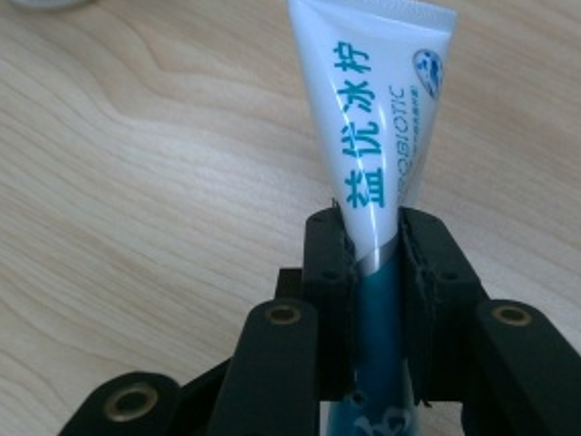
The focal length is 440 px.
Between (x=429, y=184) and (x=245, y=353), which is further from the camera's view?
(x=429, y=184)

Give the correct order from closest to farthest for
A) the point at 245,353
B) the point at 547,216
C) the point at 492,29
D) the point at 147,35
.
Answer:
the point at 245,353, the point at 547,216, the point at 492,29, the point at 147,35

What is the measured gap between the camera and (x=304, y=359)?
60 mm

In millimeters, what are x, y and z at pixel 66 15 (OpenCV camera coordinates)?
(-99, -90, 204)

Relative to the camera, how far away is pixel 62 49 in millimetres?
200

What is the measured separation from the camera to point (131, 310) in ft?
0.549

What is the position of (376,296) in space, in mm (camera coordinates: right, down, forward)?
(18, 16, 89)

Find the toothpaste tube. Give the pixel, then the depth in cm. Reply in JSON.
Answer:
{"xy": [380, 125], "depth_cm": 8.9}

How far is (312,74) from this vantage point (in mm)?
90

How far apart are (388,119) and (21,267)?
156mm

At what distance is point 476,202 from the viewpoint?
0.157 m

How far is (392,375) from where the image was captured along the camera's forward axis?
86 millimetres

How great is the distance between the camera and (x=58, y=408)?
0.534ft

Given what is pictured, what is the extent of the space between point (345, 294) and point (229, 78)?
0.134 m

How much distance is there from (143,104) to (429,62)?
132mm

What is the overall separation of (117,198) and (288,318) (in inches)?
5.05

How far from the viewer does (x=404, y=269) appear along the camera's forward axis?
90mm

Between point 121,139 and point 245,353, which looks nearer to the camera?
point 245,353
